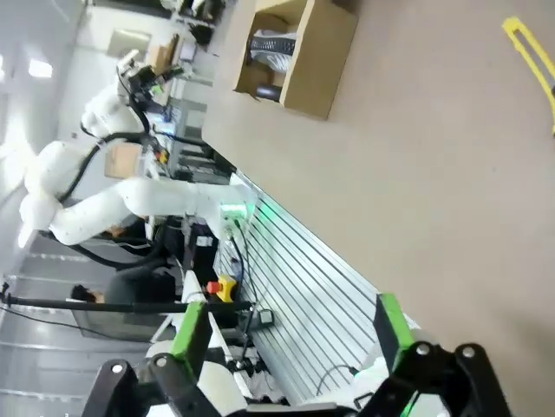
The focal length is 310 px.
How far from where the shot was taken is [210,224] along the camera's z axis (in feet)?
3.312

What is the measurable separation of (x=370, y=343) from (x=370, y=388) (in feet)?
0.586

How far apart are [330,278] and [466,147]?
1.407ft

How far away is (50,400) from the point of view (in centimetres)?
233.5

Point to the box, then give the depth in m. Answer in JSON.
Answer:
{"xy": [316, 52], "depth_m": 0.421}

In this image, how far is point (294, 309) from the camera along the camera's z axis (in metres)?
0.753

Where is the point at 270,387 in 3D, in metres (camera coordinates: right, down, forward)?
(-0.022, 0.479, 0.792)

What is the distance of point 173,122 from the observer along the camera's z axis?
2.226 metres

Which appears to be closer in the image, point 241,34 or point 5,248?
point 241,34

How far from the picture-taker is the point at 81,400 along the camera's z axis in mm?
2585

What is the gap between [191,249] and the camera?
95.70 inches

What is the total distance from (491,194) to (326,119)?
29.5 cm

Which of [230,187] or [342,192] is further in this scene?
[230,187]

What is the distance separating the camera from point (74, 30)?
3.892 m

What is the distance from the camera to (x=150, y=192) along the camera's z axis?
0.806m

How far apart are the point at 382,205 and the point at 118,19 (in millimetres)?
6018

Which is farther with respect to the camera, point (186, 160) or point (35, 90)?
point (35, 90)

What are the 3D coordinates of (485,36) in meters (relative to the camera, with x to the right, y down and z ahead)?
(0.222, -0.191, 0.245)
